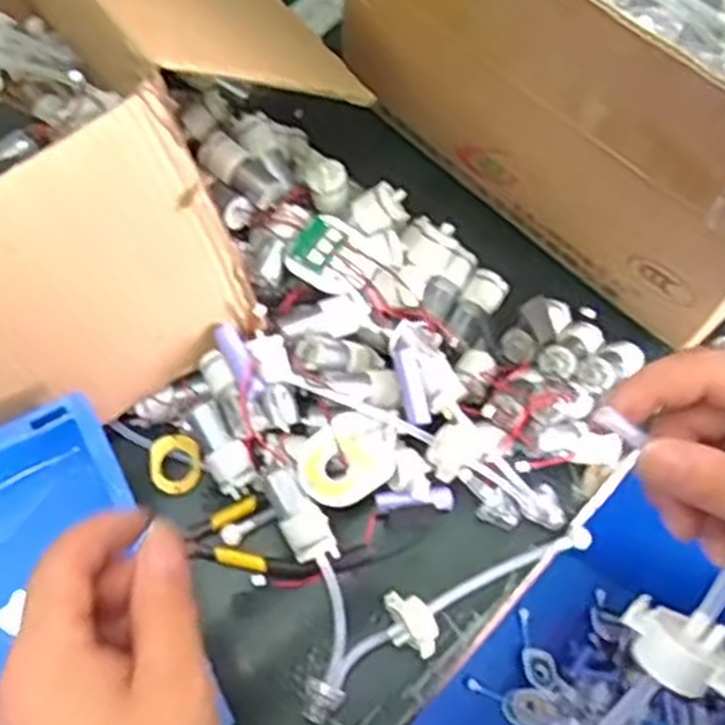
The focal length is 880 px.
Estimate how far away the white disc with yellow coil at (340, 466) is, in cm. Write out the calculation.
Opposite edges: (295, 460), (397, 460)
Real size ≈ 6.6 cm
Apparent size = 397 - 295 = 102 px
Distance = focal length · real size / apparent size = 880 · 6.6 / 102 = 56.9 cm
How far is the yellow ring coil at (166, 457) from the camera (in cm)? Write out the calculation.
Opposite edges: (175, 432), (175, 496)
Real size ≈ 4.3 cm
Apparent size = 496 - 432 = 64 px
Distance = focal length · real size / apparent size = 880 · 4.3 / 64 = 59.1 cm
